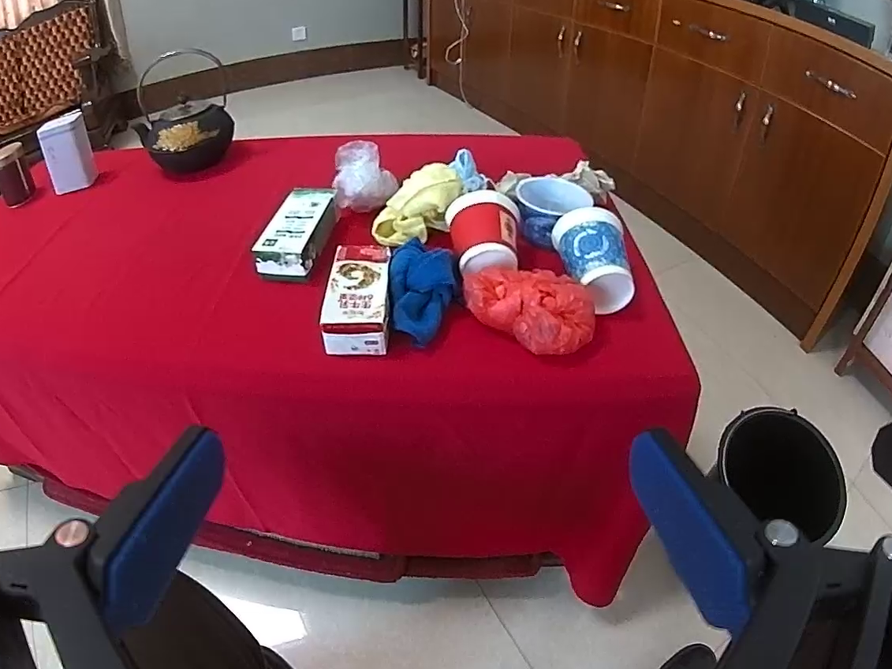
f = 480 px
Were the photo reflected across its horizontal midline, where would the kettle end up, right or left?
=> left
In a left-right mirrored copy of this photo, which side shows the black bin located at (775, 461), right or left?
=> left
